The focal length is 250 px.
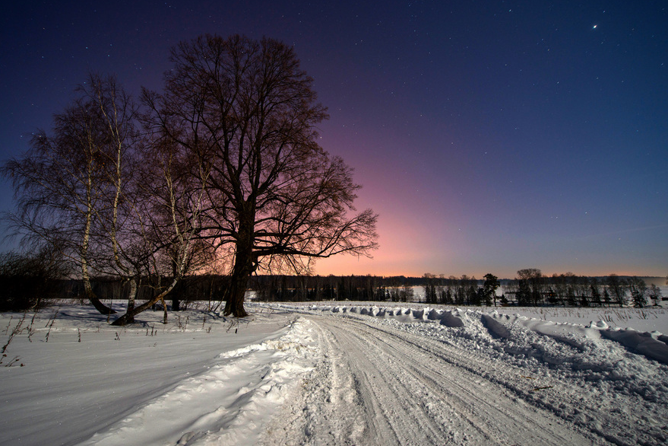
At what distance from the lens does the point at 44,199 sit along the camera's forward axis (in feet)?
23.6

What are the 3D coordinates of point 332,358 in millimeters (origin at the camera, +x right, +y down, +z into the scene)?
(-29, 2990, 5546)

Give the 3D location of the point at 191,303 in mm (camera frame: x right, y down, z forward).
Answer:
(-11127, 6249, 19654)

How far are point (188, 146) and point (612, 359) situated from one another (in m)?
12.7

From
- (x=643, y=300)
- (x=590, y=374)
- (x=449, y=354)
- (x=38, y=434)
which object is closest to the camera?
(x=38, y=434)

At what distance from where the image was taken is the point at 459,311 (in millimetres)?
10931

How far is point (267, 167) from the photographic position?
12382 millimetres

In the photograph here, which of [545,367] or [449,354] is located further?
[449,354]

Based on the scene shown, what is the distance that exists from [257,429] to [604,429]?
3.78m

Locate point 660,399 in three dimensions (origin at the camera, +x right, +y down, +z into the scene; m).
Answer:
(4.43, 2.38, 3.34)

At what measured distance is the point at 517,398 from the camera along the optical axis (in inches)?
139

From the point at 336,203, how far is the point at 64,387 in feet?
32.2

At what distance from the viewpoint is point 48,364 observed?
3727mm

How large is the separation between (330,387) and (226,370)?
1.61 m

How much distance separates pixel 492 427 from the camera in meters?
2.78

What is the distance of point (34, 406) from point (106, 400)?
0.53 metres

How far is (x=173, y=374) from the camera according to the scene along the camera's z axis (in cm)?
360

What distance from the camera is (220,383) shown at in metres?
3.40

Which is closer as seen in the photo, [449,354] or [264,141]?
[449,354]

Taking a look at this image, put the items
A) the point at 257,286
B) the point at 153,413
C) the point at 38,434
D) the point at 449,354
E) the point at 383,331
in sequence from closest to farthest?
the point at 38,434, the point at 153,413, the point at 449,354, the point at 383,331, the point at 257,286

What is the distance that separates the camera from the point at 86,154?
740 cm

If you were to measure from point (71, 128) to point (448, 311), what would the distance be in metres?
15.1
